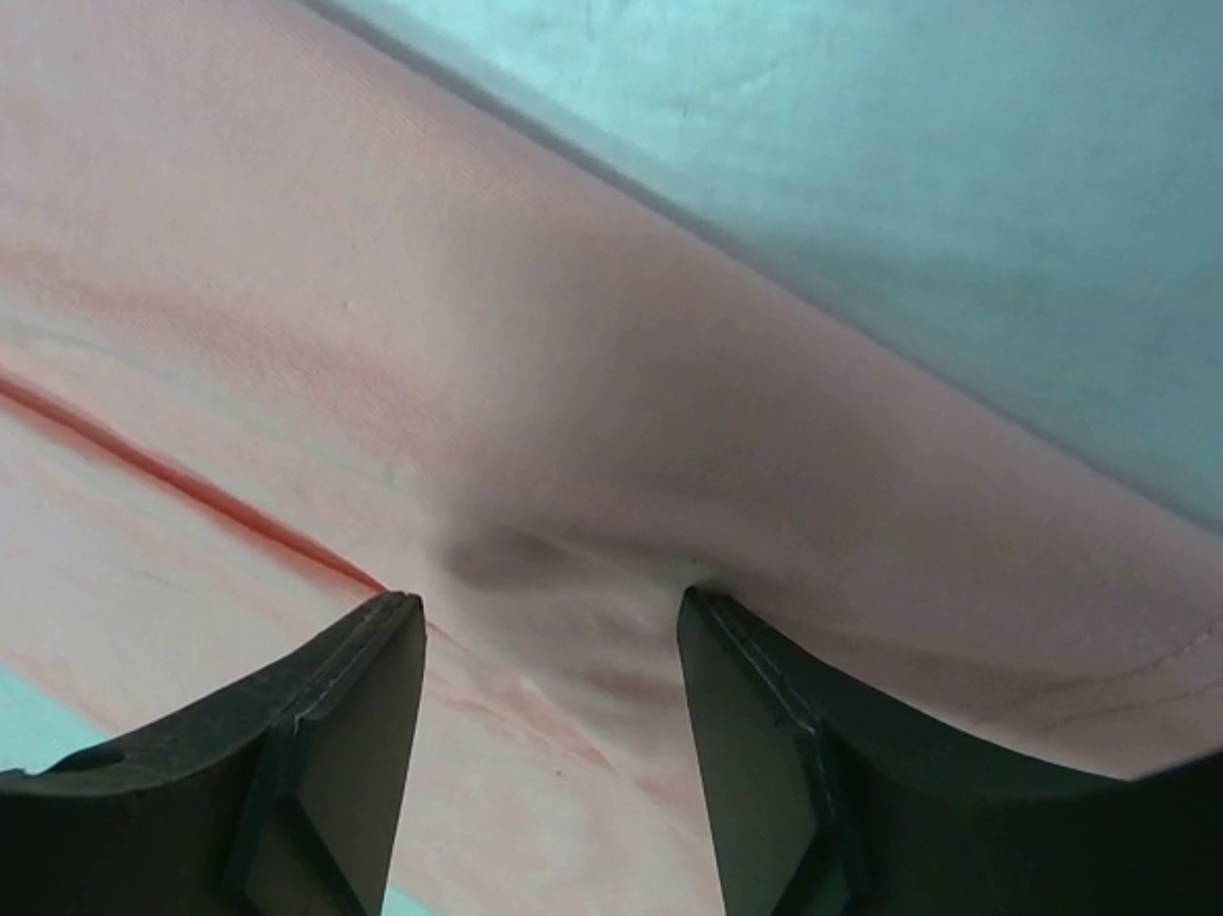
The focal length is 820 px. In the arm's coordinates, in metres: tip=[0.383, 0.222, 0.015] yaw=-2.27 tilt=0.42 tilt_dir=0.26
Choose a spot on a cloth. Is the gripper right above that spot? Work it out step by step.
Cloth: at (270, 337)
Spot straight below the gripper: (548, 579)
Offset right in the picture ≈ -0.054 m
Offset up in the picture ≈ 0.039 m
Picture right, in the arm's axes = (cos(yaw), sin(yaw)) = (cos(-2.27), sin(-2.27)) = (-0.644, -0.765)
Picture up, in the arm's axes = (-sin(yaw), cos(yaw)) = (0.765, -0.644)
Move = offset right × picture right + offset up × picture up = -0.054 × (-0.644, -0.765) + 0.039 × (0.765, -0.644) = (0.065, 0.016) m
New position = tip + move = (0.383, 0.222) + (0.065, 0.016) = (0.448, 0.238) m
Length of the move = √(0.065² + 0.016²) = 0.067 m
Lined up (within 0.02 m)? 0.067 ≥ 0.02, so no
